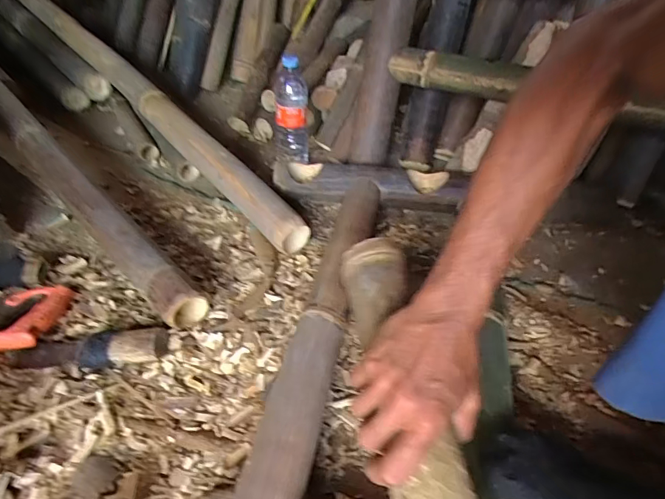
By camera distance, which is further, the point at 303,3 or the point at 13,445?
the point at 303,3

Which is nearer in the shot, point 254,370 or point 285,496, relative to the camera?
point 285,496

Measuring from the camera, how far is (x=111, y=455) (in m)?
0.507

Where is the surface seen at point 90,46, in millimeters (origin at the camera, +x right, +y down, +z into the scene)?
(-651, -547, 1174)

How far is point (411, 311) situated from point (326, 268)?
0.273 metres

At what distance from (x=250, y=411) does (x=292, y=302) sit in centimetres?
17.8

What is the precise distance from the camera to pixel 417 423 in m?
0.327

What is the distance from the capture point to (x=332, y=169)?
838mm

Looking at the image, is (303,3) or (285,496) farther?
(303,3)

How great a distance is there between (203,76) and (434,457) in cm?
124.3

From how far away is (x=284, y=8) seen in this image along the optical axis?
4.705 ft

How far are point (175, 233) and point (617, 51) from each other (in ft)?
2.360

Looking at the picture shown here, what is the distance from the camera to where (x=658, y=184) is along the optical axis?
0.818 metres

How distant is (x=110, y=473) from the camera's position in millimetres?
483

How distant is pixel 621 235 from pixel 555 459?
514 millimetres

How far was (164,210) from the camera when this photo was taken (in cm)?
86.8

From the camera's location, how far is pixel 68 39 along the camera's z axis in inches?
48.47

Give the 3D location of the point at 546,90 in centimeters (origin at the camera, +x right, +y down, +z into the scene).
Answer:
(16.7, -12.4, 34.1)

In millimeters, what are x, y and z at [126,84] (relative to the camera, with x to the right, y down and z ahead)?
(-488, -390, 1030)

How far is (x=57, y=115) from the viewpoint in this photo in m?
1.198

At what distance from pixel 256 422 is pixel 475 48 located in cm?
80.8

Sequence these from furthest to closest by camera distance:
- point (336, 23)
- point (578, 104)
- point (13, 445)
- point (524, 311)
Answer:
point (336, 23) → point (524, 311) → point (13, 445) → point (578, 104)

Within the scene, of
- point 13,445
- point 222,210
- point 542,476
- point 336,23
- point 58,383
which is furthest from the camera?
point 336,23
